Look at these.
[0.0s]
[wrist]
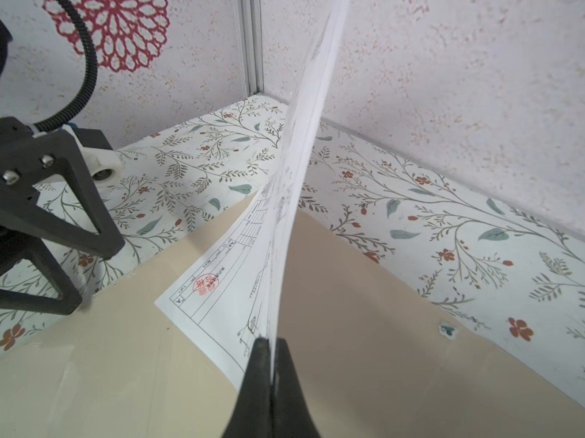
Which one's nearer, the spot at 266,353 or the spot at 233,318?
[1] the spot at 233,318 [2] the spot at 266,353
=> 2
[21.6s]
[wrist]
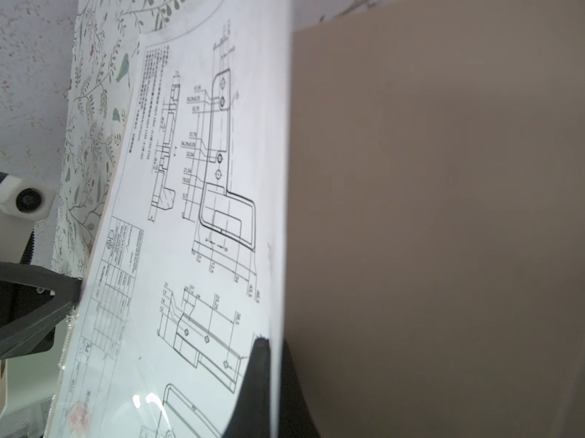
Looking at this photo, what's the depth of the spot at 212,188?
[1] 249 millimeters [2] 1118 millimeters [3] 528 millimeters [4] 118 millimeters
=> 4
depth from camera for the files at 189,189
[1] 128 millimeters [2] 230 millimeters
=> 1
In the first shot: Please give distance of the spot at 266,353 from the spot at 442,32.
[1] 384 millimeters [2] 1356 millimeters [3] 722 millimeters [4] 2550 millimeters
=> 1
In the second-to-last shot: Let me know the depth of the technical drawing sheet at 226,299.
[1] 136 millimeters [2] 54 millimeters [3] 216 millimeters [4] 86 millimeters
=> 3
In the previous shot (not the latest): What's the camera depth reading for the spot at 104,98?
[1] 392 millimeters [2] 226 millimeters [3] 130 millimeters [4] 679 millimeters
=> 1
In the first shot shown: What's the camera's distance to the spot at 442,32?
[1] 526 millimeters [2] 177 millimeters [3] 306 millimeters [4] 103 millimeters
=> 3
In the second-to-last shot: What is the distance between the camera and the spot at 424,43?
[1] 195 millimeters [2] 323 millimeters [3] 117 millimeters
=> 2
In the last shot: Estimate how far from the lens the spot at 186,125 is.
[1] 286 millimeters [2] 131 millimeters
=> 2
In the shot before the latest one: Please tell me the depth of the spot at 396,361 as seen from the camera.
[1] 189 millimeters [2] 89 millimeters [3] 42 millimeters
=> 1
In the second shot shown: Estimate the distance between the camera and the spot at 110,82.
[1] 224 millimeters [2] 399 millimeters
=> 1
